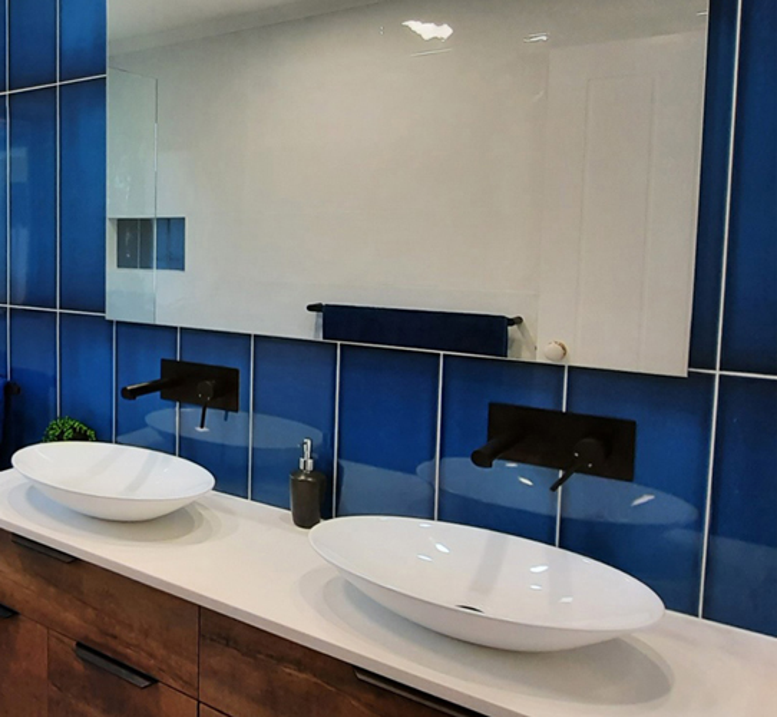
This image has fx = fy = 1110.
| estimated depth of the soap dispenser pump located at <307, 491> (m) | 2.09 |
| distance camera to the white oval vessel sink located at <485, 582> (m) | 1.81 |
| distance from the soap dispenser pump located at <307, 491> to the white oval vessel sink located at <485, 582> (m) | 0.44 |
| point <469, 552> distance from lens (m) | 1.86 |
